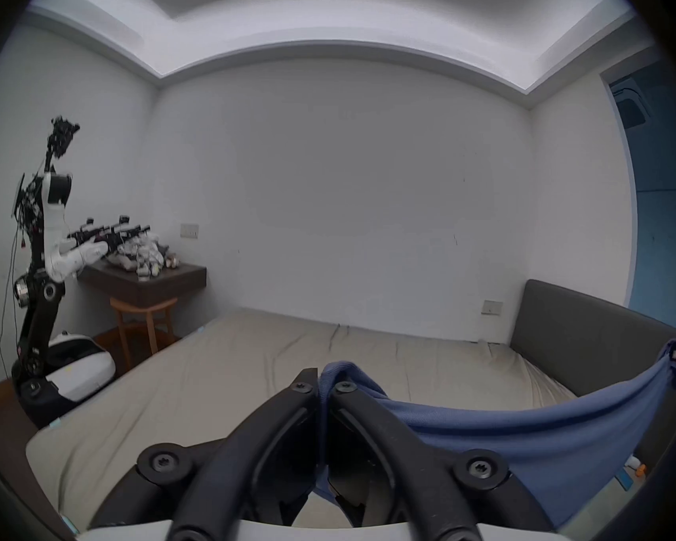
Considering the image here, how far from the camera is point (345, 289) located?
1.37m

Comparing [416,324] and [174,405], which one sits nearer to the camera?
[174,405]

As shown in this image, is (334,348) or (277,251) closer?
(334,348)

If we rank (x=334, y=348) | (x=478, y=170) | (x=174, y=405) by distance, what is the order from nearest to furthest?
(x=174, y=405), (x=334, y=348), (x=478, y=170)

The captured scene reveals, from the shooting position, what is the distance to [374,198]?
128.1 centimetres

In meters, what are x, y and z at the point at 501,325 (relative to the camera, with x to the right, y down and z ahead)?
(1.196, 0.397, 1.335)

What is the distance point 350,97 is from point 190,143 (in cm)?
120.4

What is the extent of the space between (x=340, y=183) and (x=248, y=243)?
26.96 inches

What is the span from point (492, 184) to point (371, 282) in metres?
1.06

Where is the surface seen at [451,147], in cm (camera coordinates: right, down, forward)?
(73.5, -78.7, 119.9)

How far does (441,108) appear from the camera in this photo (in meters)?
1.16

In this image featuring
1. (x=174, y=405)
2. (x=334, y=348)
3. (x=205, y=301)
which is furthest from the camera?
(x=205, y=301)

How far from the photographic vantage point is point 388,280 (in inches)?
52.92

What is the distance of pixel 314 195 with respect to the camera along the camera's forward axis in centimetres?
129.9

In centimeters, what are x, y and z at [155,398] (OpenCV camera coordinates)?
(-57.7, 41.2, 48.4)

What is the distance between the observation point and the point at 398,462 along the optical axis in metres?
0.04

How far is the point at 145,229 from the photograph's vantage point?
0.89 metres

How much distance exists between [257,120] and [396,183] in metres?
1.02

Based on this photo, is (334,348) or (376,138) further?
(376,138)

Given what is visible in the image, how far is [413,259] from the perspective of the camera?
1318mm

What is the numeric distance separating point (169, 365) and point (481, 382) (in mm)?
1370

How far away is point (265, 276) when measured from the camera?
138.8 cm

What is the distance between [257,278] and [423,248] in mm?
1058
